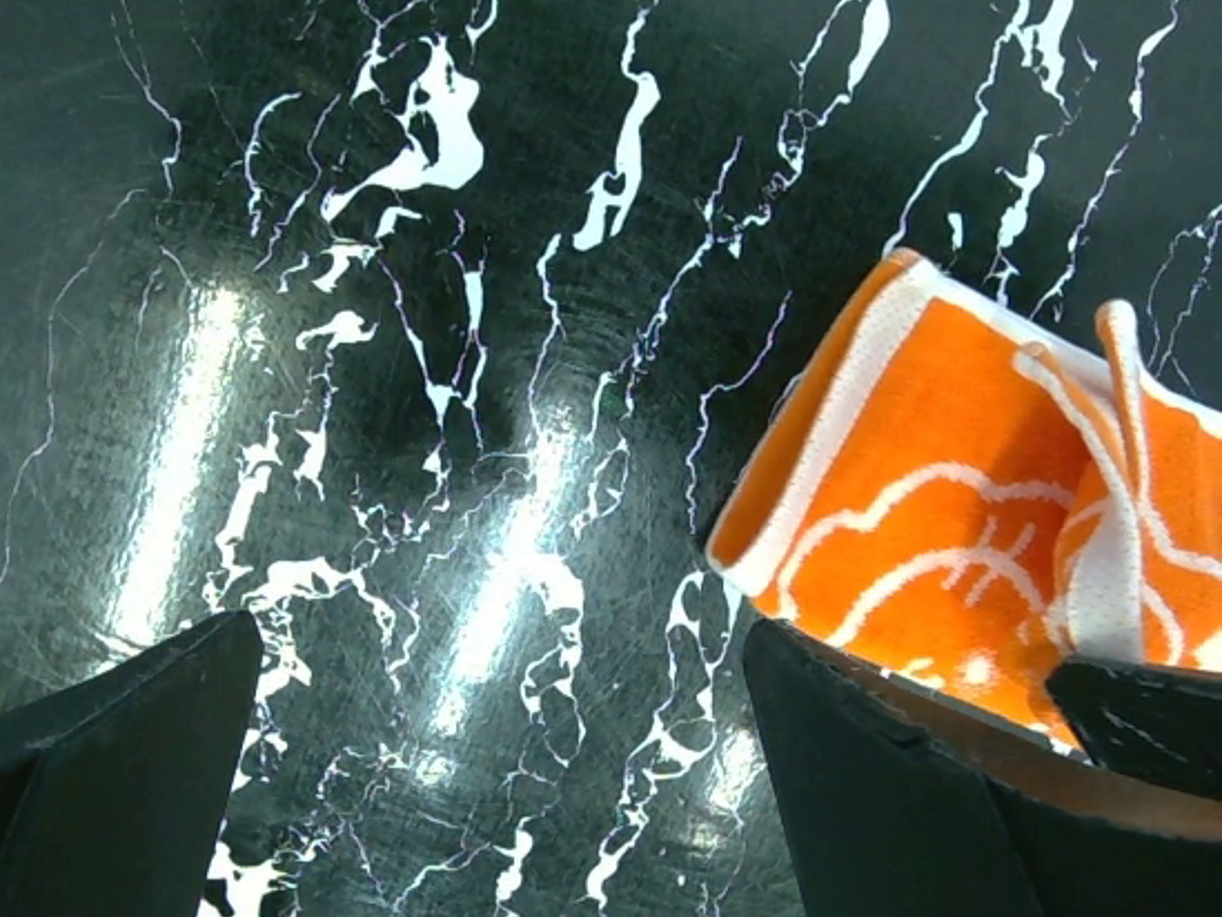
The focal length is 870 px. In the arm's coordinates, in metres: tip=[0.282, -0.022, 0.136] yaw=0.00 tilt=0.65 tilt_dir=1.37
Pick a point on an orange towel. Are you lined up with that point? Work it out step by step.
Orange towel: at (971, 501)
Spot straight below the gripper: (445, 493)
Offset right in the picture ≈ 0.165 m
Offset up in the picture ≈ -0.001 m
Picture right, in the arm's axes = (cos(yaw), sin(yaw)) = (cos(0.00), sin(0.00)) = (1.000, 0.000)
Picture up, in the arm's axes = (-sin(yaw), cos(yaw)) = (0.000, 1.000)
Move = offset right · picture right + offset up · picture up = 0.165 · (1.000, 0.000) + (-0.001) · (0.000, 1.000) = (0.165, -0.001) m
New position = tip + move = (0.282, -0.022) + (0.165, -0.001) = (0.447, -0.023) m
Length of the move = √(0.165² + (-0.001)²) = 0.165 m
Lined up (within 0.02 m)? 0.165 ≥ 0.02, so no
